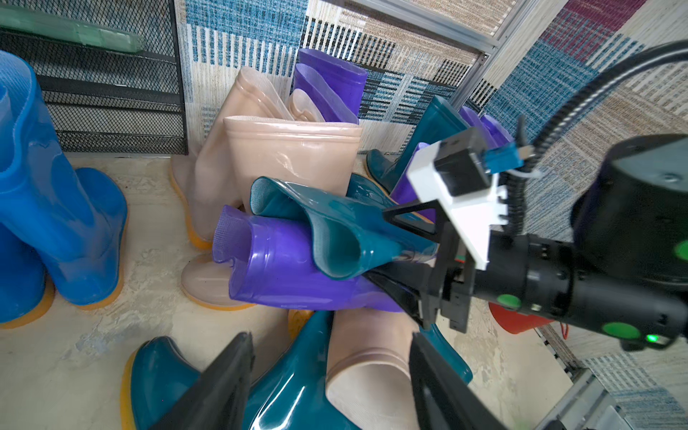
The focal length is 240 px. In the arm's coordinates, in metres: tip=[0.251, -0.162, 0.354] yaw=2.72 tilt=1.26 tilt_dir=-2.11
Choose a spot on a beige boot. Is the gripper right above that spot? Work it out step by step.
Beige boot: at (369, 390)
Spot straight below the gripper: (258, 416)
Error right in the image ≈ 0.129 m
Error up in the image ≈ 0.026 m
Image right, in the arm's axes = (cos(yaw), sin(yaw)) = (cos(2.72), sin(2.72)) = (-0.912, 0.409)
Image up, in the arm's axes = (-sin(yaw), cos(yaw)) = (-0.409, -0.912)
Move = error right · image right + error up · image up = 0.129 · (-0.912, 0.409) + 0.026 · (-0.409, -0.912) = (-0.128, 0.029) m
New position = tip + move = (0.251, -0.162) + (-0.128, 0.029) = (0.123, -0.133) m
Length of the move = √((-0.128)² + 0.029²) = 0.131 m
Lined up (within 0.02 m)? 0.131 ≥ 0.02, so no
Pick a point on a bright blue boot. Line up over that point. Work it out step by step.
Bright blue boot: at (63, 208)
Spot straight below the gripper: (258, 416)
Error right in the image ≈ -0.221 m
Error up in the image ≈ 0.130 m
Image right, in the arm's axes = (cos(yaw), sin(yaw)) = (cos(2.72), sin(2.72)) = (-0.912, 0.409)
Image up, in the arm's axes = (-sin(yaw), cos(yaw)) = (-0.409, -0.912)
Move = error right · image right + error up · image up = -0.221 · (-0.912, 0.409) + 0.130 · (-0.409, -0.912) = (0.148, -0.209) m
New position = tip + move = (0.251, -0.162) + (0.148, -0.209) = (0.399, -0.371) m
Length of the move = √(0.148² + (-0.209)²) = 0.256 m
Lined up before moving (within 0.02 m)? 0.256 ≥ 0.02, so no
